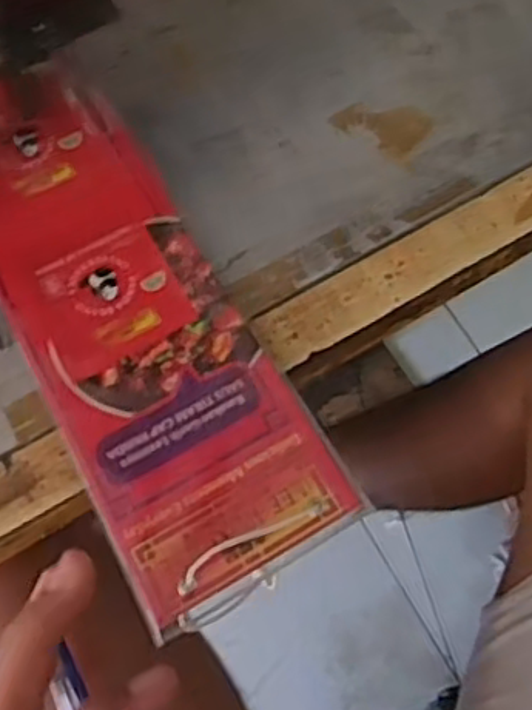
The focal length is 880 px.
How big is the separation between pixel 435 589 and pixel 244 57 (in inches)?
37.33

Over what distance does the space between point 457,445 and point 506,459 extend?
5.0cm

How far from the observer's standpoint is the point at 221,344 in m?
0.446

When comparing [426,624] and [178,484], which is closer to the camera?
[178,484]

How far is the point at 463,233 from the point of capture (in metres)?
0.470

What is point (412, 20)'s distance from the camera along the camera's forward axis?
530 millimetres

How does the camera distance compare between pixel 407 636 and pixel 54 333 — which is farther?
pixel 407 636

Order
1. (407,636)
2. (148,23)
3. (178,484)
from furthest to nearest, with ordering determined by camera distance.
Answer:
(407,636)
(148,23)
(178,484)

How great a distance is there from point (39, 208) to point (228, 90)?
130mm

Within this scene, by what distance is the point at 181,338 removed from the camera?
1.476ft

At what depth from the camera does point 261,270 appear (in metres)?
0.464

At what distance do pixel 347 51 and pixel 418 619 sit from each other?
955 millimetres

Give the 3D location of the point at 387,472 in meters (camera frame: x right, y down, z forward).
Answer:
(0.114, 0.108, 0.826)

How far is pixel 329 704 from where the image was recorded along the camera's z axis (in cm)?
125.3

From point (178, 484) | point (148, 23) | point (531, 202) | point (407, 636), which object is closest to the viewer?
point (178, 484)

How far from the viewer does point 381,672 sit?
1264 mm

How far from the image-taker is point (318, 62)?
52.1cm

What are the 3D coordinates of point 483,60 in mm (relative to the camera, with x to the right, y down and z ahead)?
(129, -175, 508)

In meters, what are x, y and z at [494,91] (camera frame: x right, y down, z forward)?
(0.133, -0.154, 0.501)

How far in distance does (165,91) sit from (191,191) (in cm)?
7.3

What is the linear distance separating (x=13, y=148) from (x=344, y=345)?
221 mm

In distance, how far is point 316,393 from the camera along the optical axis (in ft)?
4.610

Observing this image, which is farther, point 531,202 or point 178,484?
point 531,202
